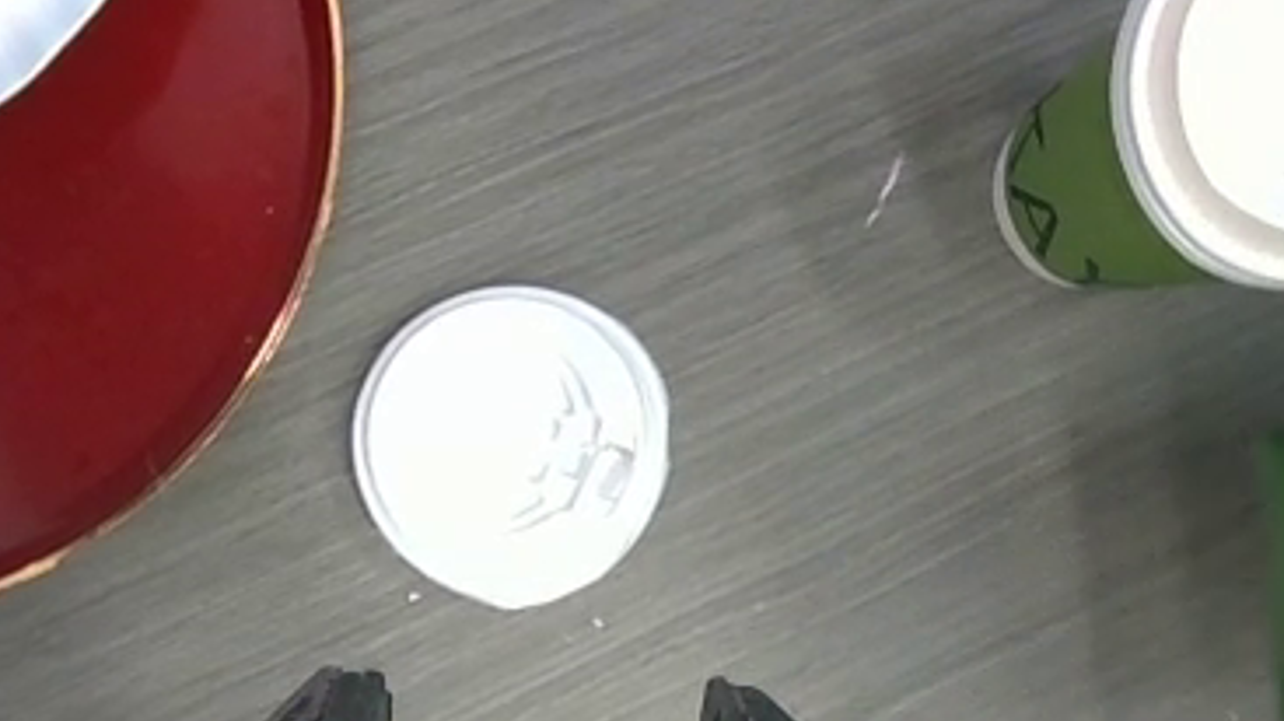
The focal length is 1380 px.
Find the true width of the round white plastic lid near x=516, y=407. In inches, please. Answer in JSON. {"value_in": 3.5}
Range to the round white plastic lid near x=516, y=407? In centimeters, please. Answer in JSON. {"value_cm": 38.4}
